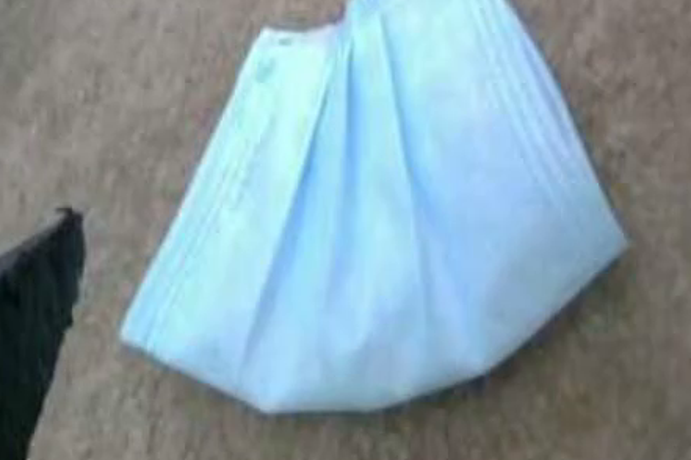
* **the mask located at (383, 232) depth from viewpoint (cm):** 17.8
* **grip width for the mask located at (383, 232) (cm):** 11.0
